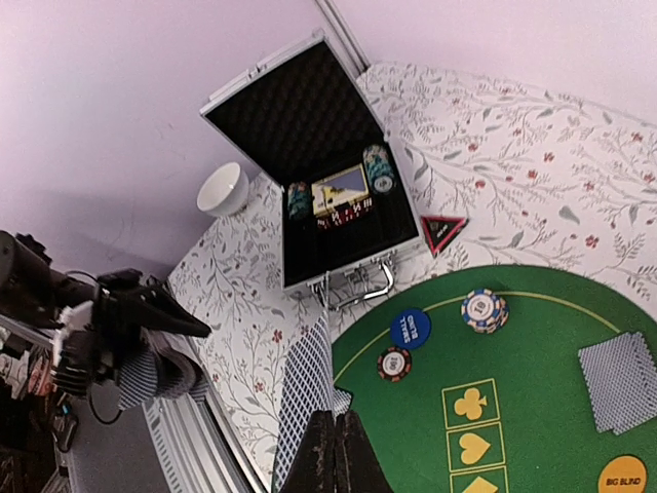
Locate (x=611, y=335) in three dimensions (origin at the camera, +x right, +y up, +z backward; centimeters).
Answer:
(27.9, -9.0, -26.2)

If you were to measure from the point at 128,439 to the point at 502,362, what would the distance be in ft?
2.096

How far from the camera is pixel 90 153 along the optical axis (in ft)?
1.860

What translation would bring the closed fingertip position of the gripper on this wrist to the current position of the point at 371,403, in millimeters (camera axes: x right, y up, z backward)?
(44, -123, -267)

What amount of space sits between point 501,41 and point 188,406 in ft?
2.550

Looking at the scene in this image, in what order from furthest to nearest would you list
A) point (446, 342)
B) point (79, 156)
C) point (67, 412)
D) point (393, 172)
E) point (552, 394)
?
point (67, 412), point (79, 156), point (393, 172), point (446, 342), point (552, 394)

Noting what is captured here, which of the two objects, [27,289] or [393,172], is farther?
[393,172]

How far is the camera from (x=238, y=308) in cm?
54.8

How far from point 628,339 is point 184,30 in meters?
0.830

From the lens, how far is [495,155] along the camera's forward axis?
0.453 m

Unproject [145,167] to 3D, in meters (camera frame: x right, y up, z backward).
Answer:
(-0.386, 0.160, -0.649)

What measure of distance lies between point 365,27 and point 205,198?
514 millimetres

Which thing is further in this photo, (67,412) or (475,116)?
(67,412)

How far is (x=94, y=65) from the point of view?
0.490 metres

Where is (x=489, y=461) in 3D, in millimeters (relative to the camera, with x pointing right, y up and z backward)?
(151, -206, -266)

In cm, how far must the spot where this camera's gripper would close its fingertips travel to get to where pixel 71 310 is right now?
23.1

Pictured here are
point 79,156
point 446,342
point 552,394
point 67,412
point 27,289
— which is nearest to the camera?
point 27,289

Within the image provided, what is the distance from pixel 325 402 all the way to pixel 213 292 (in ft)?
1.757

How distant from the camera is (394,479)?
300 mm

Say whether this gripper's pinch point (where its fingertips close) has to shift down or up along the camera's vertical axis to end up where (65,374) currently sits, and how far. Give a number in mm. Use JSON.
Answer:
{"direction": "down", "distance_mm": 29}

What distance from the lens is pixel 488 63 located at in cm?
51.9

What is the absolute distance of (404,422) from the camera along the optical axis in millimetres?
331

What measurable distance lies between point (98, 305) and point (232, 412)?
0.921ft

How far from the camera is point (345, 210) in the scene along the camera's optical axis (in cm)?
51.4

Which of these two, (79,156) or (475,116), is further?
(79,156)

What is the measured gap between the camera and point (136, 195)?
2.174ft

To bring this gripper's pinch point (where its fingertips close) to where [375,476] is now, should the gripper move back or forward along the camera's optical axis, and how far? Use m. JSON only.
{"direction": "back", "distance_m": 0.033}
